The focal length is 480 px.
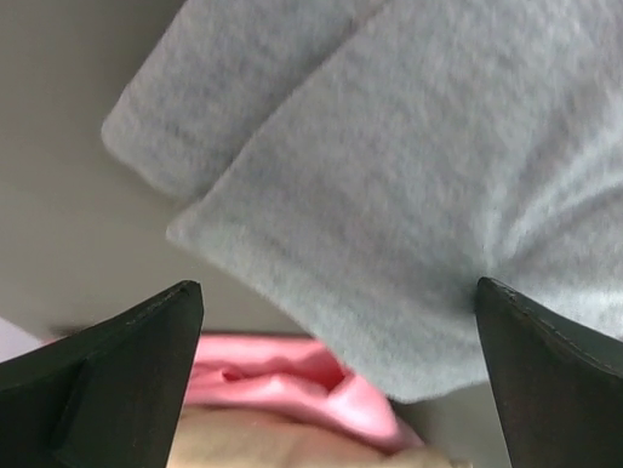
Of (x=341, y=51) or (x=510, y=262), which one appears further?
(x=510, y=262)

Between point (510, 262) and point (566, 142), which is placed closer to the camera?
point (566, 142)

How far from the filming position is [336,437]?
21.4 cm

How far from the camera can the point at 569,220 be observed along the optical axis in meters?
0.131

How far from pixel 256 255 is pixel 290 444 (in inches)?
4.27

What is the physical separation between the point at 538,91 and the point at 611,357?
0.201 ft

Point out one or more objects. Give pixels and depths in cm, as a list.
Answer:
- grey t-shirt (449, 133): 12.0 cm

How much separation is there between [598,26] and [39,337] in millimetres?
321

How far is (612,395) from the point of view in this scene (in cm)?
7.2

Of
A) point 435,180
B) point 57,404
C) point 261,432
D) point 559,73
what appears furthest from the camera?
point 261,432

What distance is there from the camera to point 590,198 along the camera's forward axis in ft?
0.406

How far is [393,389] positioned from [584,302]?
75 mm

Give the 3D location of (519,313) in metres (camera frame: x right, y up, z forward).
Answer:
(0.049, -0.019, 0.110)

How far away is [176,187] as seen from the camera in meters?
0.151

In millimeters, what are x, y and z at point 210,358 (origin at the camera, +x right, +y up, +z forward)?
(-49, -61, 235)

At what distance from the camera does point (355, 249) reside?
0.143 m

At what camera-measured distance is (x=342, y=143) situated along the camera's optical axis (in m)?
0.127

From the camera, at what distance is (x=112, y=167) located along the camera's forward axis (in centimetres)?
16.8
